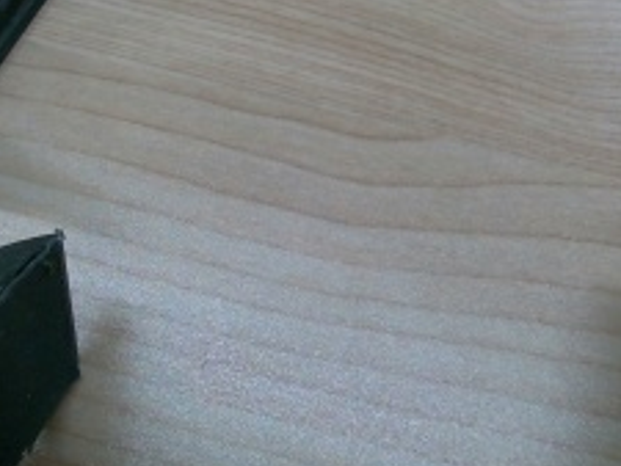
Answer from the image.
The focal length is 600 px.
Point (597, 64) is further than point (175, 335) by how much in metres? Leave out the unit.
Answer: 0.024
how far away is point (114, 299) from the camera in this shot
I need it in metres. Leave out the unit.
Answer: 0.101
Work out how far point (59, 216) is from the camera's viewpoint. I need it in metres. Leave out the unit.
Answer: 0.107
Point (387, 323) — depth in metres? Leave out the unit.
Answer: 0.099
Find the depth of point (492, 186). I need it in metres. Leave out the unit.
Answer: 0.110
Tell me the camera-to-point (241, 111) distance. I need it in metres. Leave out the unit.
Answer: 0.117
